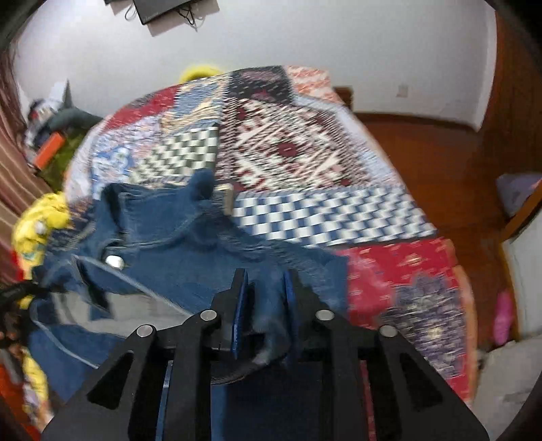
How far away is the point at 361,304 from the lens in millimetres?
155

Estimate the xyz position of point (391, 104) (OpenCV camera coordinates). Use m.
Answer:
(0.856, -0.810, 1.050)

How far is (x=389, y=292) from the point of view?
0.507ft

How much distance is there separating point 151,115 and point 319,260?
1.670ft

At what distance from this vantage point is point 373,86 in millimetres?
969

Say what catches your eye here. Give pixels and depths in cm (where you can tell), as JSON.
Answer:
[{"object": "wooden floor", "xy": [440, 153]}, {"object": "bedspread", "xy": [321, 170], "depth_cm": 29.3}, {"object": "jeans", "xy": [189, 244], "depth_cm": 18.2}]

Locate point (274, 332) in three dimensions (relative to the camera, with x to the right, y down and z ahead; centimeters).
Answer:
(0.5, 5.1, 9.0)

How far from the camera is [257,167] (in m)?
0.301

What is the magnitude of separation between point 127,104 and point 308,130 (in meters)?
0.547

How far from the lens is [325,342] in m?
0.066

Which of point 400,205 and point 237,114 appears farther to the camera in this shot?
point 237,114

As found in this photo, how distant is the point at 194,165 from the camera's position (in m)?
0.291

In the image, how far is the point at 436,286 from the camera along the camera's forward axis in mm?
146

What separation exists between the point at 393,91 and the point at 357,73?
0.295 metres

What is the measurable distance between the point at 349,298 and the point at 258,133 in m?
0.288

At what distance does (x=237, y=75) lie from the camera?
1.332ft

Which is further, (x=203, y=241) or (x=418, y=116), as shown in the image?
(x=418, y=116)

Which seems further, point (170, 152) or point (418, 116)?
point (418, 116)
